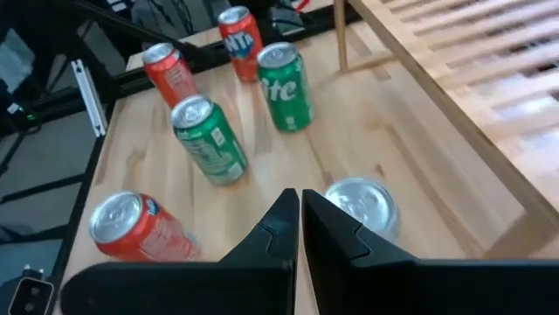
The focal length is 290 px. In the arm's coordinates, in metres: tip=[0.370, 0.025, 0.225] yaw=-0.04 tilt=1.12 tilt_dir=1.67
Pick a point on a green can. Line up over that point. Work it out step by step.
Green can: at (290, 86)
Where the gripper would land: below the picture
Offset right in the picture: about -0.028 m
Offset up in the picture: about 0.256 m
Picture right, in the arm's axes = (cos(yaw), sin(yaw)) = (cos(-0.04), sin(-0.04)) = (0.999, -0.040)
Picture up, in the arm's axes = (-sin(yaw), cos(yaw)) = (0.040, 0.999)
Move = offset right * picture right + offset up * picture up = -0.028 * (0.999, -0.040) + 0.256 * (0.040, 0.999) = (-0.018, 0.257) m
Target = tip + move = (0.370, 0.025) + (-0.018, 0.257) = (0.352, 0.282) m
Length of the move = sqrt((-0.018)^2 + 0.257^2) = 0.258 m
Lined up to begin with (within 0.02 m)? 0.258 >= 0.02, so no
